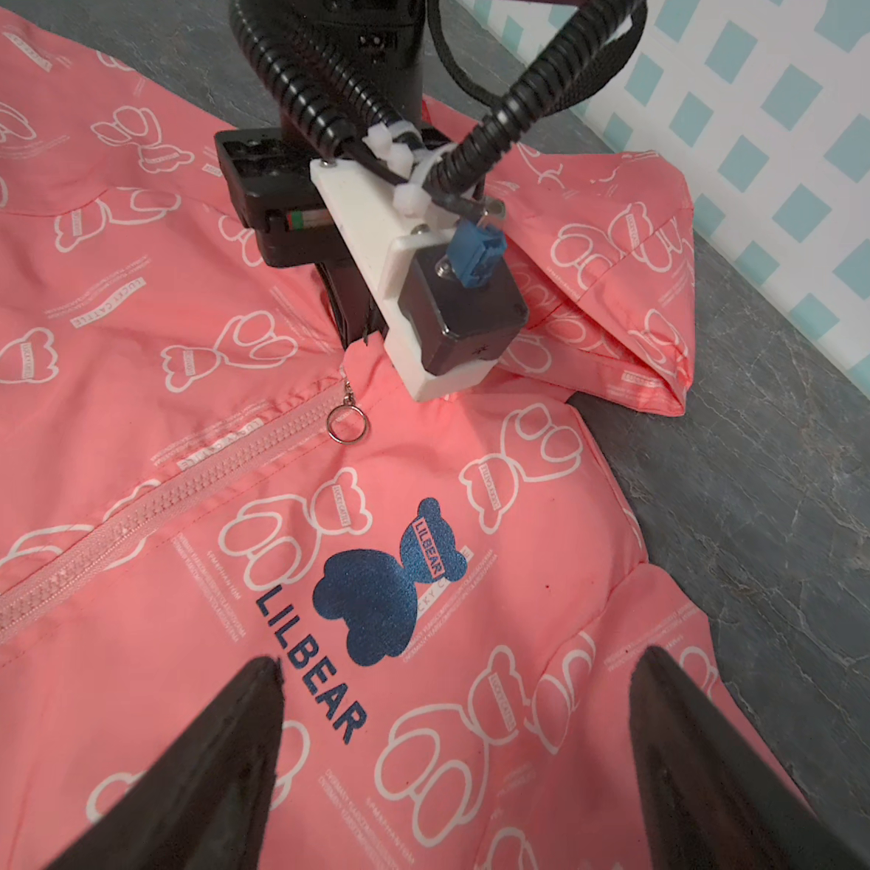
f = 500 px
Sighting down the gripper, is the navy LILBEAR logo within 5 cm of that line?
(1) Yes
(2) No
=> 2
How far ahead of the fingertips is the navy LILBEAR logo, measured along the gripper's pointing direction?
(1) 19.4 cm
(2) 10.0 cm
(3) 5.1 cm
=> 2
